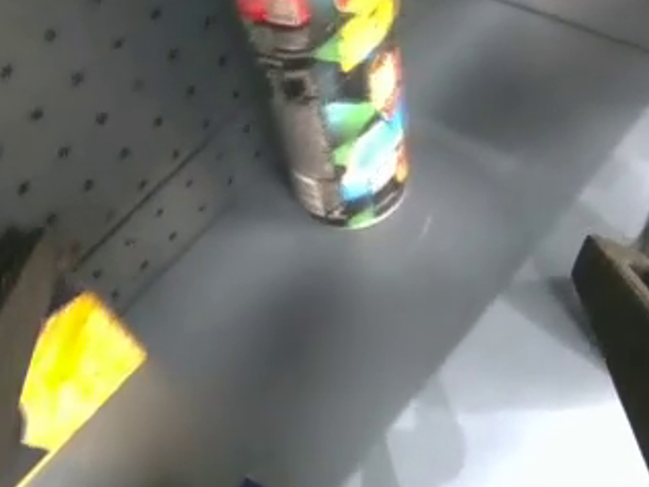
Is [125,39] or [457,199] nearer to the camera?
[125,39]

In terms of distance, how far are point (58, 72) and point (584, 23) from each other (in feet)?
1.13

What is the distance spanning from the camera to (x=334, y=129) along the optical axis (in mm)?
341

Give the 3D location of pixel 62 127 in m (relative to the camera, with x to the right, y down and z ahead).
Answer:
(-0.125, -0.055, 0.314)

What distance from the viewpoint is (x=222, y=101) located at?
0.39 meters

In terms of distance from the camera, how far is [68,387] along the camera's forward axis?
331 millimetres

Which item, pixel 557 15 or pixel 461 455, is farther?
pixel 557 15

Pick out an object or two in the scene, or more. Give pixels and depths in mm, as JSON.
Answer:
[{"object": "back can", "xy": [322, 82], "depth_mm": 318}]

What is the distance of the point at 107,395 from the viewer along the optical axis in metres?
0.36

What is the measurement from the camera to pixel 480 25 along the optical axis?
0.48 metres

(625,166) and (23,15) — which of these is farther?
(625,166)

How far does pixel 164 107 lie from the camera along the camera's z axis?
35.8 cm

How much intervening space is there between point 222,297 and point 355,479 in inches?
5.22

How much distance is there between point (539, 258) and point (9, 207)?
10.87 inches

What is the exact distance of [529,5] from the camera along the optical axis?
490mm

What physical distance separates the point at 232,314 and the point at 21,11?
190mm

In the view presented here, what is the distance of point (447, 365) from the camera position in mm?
348

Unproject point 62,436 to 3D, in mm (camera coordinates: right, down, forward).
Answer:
(-142, 105, 344)
